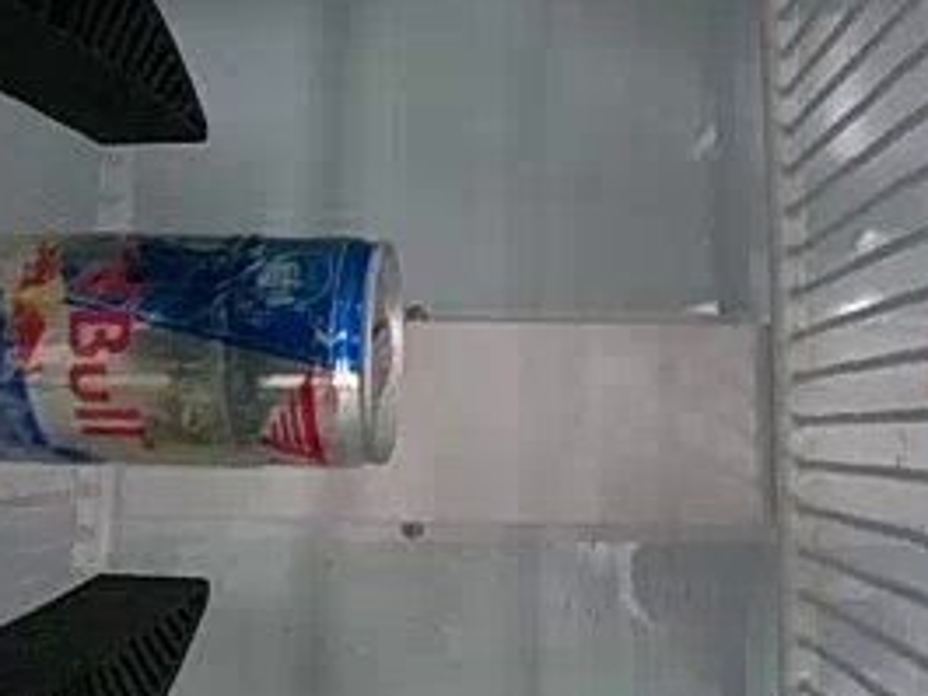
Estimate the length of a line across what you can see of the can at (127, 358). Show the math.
Actual size ≈ 4.7 cm
Edges: (126, 459), (130, 235)
Apparent size = sqrt((130 - 126)^2 + (459 - 235)^2) = 224 px
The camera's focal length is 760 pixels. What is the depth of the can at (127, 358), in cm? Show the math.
Depth = focal length * actual size / apparent size = 760 * 4.7 / 224 = 15.9 cm
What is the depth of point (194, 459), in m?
0.162
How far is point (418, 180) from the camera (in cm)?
33.1
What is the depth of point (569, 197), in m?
0.328
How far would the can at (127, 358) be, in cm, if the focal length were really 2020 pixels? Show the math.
Depth = focal length * actual size / apparent size = 2020 * 4.7 / 224 = 42.4 cm
